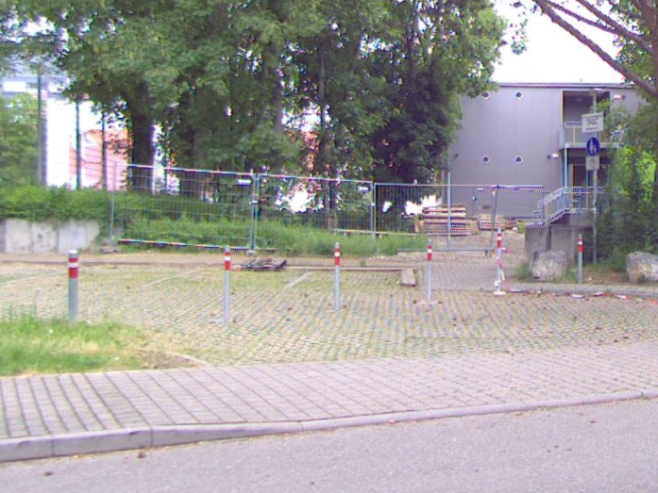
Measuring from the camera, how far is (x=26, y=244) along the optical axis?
2421 cm

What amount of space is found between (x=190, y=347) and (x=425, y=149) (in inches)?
1254

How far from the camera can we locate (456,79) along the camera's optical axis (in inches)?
1564

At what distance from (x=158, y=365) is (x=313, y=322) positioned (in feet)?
10.1

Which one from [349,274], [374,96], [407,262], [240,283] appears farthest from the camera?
[374,96]

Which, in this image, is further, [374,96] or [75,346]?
[374,96]

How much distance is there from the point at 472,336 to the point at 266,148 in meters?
15.9

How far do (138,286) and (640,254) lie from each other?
28.5ft

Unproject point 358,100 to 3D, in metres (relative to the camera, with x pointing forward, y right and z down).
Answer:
(33.69, 1.11, -5.06)

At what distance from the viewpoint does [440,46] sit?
39.6 metres

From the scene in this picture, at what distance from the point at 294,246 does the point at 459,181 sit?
25858 millimetres

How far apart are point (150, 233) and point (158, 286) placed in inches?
375

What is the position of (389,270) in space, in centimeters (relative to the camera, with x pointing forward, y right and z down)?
(1898, 127, 46)

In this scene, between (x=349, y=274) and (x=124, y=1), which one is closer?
(x=349, y=274)

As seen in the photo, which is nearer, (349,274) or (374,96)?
(349,274)

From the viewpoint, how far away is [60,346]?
962 centimetres

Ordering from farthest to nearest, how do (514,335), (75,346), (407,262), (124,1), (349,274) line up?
(124,1)
(407,262)
(349,274)
(514,335)
(75,346)

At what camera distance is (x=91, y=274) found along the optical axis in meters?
17.5

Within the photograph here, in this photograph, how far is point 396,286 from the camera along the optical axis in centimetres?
1546

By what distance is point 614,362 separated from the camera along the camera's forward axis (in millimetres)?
8943

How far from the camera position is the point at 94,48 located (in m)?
24.5

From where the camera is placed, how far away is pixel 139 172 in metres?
30.9

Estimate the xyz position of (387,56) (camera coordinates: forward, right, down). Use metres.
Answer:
(41.65, 2.71, -8.22)
